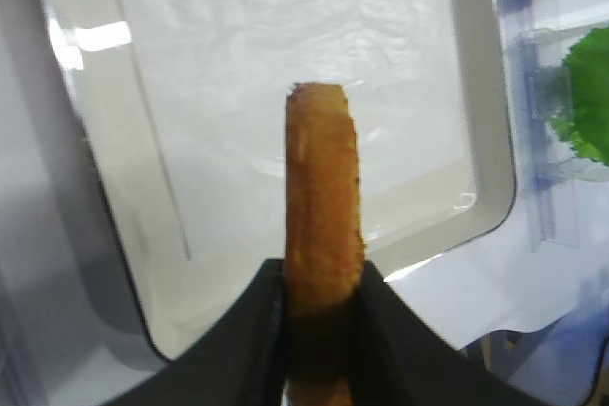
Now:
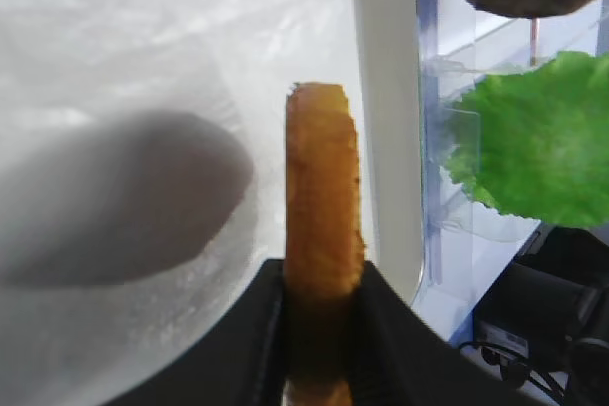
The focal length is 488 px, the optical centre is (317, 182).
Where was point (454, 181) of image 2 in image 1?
[561, 139]
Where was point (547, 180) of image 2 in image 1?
out of view
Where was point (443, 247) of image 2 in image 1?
[556, 203]
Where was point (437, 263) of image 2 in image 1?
[551, 218]
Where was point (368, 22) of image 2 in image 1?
out of view
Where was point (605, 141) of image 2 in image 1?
out of view
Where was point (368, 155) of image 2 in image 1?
[464, 94]
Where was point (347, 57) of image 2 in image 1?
[441, 16]
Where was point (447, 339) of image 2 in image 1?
[574, 309]
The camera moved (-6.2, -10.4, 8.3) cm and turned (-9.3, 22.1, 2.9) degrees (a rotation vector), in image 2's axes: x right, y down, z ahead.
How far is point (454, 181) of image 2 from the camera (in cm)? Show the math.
Match in image 1: (561, 139)
Lens distortion: small
Without the rotation = (561, 139) rotated by (9.3, -22.1, -2.9) degrees = (354, 58)
Shift in y = 58 − 181 = -123 px
Pixels from centre = 58 − 182 = -124 px
Depth = (focal length × move down − pixels from centre × move ahead) / shift = (488 × (-10.4) − (-124) × 8.3) / (-123) = (-5075.2 − (-1029.2)) / (-123) = -4046 / (-123) = 32.9 cm
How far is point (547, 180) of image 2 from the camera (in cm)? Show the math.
Match in image 1: out of view, so can't triangulate
Depth ≈ 29.6 cm
